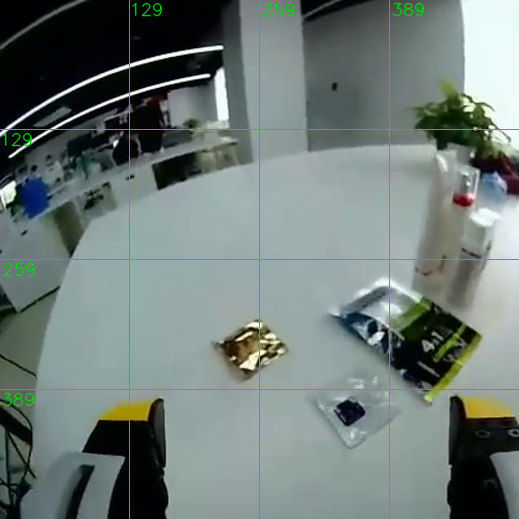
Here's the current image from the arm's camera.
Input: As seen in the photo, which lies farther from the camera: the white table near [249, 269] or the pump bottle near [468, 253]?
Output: white table
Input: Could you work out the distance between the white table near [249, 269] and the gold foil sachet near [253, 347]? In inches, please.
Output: 5.9
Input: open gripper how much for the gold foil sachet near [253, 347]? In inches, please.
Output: 2.3
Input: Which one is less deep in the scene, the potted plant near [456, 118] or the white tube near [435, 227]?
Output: white tube
